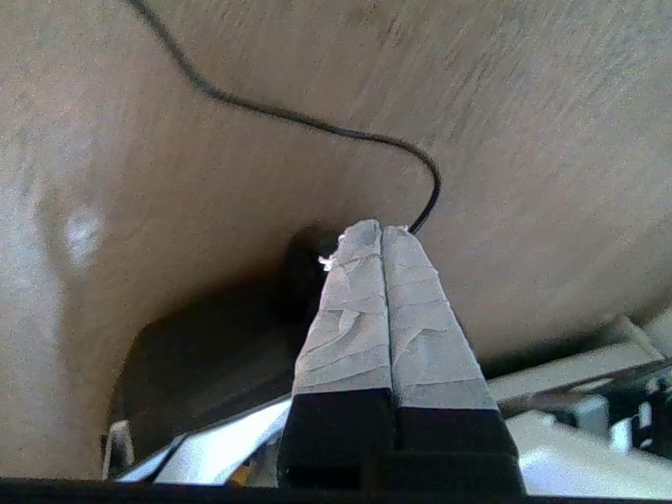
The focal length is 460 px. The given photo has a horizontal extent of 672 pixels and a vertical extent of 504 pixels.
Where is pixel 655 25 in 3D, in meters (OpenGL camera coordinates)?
(0.500, 0.354, -0.706)

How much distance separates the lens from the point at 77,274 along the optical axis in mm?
516

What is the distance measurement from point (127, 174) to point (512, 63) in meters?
0.51

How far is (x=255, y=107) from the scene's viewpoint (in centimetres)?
47.7

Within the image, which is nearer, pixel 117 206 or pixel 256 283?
pixel 117 206

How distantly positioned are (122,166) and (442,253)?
59.3 centimetres

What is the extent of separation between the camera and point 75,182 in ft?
1.43

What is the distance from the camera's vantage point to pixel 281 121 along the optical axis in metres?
0.50

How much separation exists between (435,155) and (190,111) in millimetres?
373

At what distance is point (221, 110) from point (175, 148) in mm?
62

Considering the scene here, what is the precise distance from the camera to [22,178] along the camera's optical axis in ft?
1.34

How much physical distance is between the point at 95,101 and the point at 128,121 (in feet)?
0.11

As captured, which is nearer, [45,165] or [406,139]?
[45,165]

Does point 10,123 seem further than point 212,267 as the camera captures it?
No

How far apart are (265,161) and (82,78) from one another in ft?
0.68

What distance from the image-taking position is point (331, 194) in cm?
63.3

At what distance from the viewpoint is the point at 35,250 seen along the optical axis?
0.47 meters

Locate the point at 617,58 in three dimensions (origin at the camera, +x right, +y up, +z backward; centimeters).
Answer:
(45.0, 30.9, -72.1)

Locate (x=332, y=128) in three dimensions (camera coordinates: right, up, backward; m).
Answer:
(-0.003, 0.148, -0.547)

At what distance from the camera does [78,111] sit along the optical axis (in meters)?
0.39

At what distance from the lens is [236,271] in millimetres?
641
